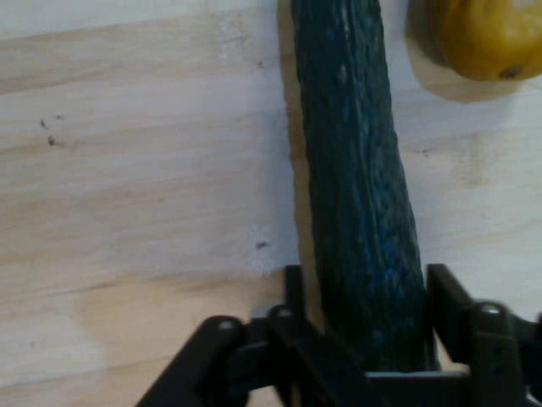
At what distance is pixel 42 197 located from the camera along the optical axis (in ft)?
0.693

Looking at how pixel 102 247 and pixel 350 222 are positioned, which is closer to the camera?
pixel 350 222

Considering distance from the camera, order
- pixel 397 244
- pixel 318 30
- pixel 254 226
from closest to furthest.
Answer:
1. pixel 397 244
2. pixel 318 30
3. pixel 254 226

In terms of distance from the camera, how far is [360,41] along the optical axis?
187 millimetres

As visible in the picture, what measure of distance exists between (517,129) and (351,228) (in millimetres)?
109

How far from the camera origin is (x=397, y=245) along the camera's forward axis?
0.169m

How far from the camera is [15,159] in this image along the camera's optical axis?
21.3 centimetres

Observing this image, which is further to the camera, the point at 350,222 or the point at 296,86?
the point at 296,86

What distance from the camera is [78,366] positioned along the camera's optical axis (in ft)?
0.658

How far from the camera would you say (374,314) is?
0.548 feet

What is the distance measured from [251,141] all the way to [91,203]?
0.071 metres

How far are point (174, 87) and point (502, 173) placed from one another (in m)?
0.148

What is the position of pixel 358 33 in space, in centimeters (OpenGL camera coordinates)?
(3.2, 6.2, -18.8)

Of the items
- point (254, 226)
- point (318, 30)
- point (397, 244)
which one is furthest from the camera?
point (254, 226)

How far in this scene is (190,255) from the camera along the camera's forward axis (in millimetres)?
211

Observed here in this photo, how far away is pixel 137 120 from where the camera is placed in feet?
0.722

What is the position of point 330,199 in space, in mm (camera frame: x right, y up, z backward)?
(21, 1, -179)

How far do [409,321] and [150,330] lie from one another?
101mm

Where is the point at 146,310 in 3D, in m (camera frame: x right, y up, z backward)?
(-0.050, -0.043, -0.206)

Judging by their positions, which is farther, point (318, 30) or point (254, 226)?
point (254, 226)

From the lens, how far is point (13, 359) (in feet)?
0.654

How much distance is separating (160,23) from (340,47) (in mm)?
89

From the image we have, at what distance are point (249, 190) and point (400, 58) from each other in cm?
9.1
